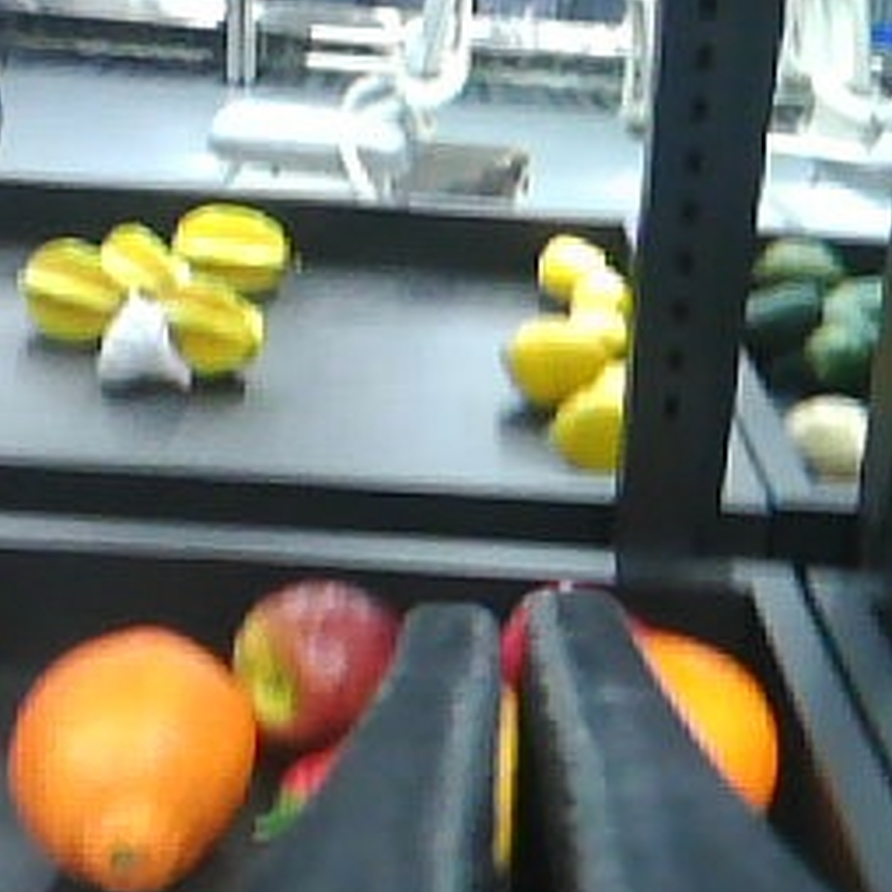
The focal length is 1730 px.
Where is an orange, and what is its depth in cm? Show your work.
Position in the image: (127, 753)
Opposite edges: (46, 670), (217, 841)
Size in pixels = sqrt((217 - 46)^2 + (841 - 670)^2) = 242 px
True size ≈ 9.4 cm
Distance from the camera = focal length * true size / size in pixels = 1730 * 9.4 / 242 = 67.2 cm
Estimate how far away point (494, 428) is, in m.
1.233
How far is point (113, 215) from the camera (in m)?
1.587
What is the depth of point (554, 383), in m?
1.254
